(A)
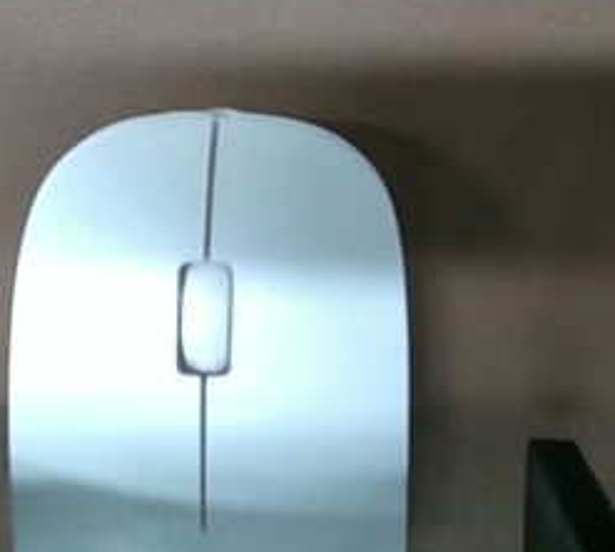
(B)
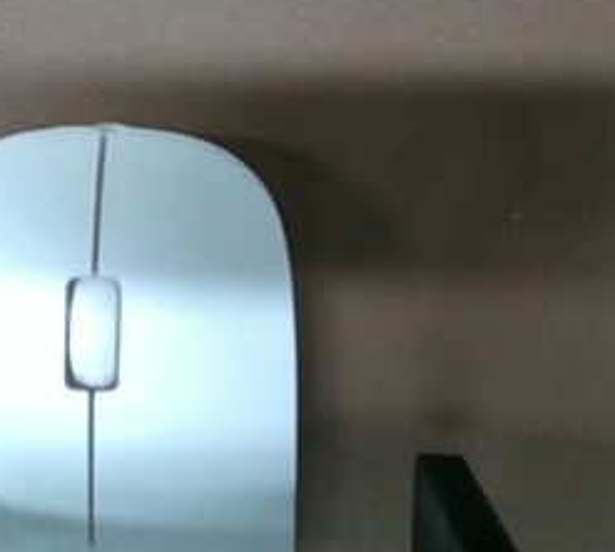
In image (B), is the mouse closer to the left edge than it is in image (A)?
yes
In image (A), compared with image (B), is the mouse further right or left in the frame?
right
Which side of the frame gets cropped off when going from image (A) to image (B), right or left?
left
